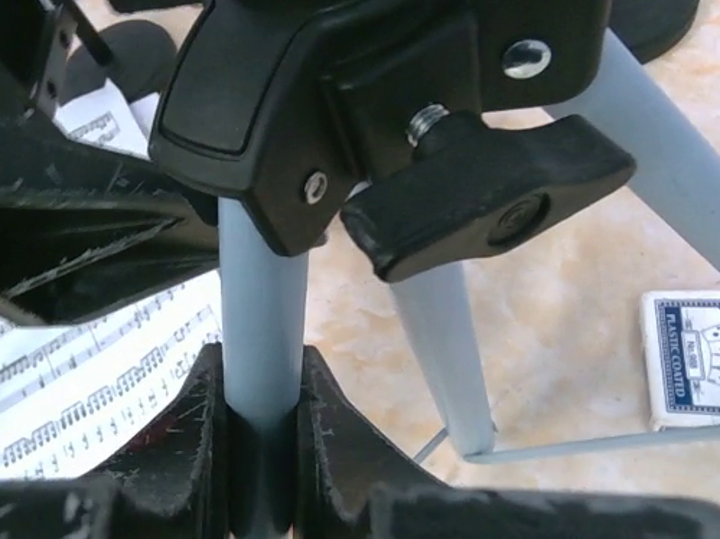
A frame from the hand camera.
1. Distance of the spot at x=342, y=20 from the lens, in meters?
Close to 0.072 meters.
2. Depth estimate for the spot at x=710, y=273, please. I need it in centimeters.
The camera is 33.3 centimeters from the spot at x=710, y=273.
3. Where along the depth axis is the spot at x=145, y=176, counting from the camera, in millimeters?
Estimated at 128 millimeters.
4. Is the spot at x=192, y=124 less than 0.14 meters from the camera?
Yes.
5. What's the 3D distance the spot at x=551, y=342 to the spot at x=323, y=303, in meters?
Close to 0.127 meters.
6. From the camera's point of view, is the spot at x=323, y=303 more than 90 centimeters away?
No.
